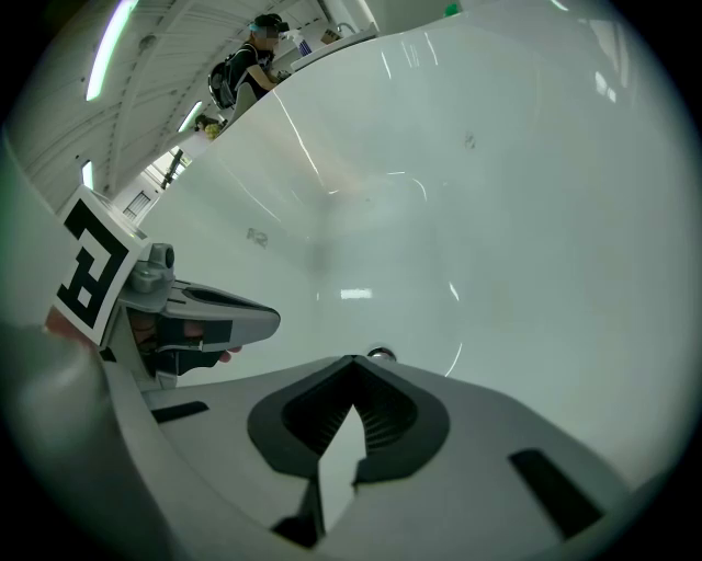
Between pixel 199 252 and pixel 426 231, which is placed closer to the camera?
pixel 199 252

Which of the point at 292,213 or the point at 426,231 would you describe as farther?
the point at 292,213

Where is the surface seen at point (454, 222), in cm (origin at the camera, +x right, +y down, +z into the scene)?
(24.5, -13.3, 35.4)

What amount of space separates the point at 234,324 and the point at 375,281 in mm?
333

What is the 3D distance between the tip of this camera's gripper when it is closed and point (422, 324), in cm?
25.5

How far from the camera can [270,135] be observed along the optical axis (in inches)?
18.83

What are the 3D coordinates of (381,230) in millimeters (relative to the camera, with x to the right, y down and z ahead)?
(84, -142, 482)

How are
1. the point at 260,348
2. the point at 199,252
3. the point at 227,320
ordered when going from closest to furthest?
1. the point at 227,320
2. the point at 199,252
3. the point at 260,348

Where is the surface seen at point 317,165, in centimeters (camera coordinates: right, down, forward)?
(-15.0, -47.4, 61.6)

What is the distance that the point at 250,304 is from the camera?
0.150 m

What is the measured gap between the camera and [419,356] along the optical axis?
286 mm

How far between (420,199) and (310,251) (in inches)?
15.08

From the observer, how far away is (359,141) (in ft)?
1.810

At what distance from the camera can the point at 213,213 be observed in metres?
0.295

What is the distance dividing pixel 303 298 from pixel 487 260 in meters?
0.451

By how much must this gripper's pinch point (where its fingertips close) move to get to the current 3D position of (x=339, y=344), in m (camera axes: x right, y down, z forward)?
(-0.025, 0.102, 0.262)

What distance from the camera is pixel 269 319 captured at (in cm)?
14.8

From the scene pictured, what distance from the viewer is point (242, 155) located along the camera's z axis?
1.269ft

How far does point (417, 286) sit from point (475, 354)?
0.179 m

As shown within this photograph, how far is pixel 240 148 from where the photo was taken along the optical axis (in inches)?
15.07

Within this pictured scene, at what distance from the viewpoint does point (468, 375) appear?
0.225 meters

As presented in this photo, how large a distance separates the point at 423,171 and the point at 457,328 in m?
0.457

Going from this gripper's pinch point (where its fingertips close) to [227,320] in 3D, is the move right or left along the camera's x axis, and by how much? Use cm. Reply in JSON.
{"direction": "left", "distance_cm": 8.9}

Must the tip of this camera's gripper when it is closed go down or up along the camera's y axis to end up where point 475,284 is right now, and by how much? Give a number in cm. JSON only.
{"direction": "up", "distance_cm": 4.0}

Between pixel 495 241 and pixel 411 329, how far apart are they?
0.253m

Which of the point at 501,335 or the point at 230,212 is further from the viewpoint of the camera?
the point at 230,212

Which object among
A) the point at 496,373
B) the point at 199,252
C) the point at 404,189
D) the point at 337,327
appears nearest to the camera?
the point at 496,373
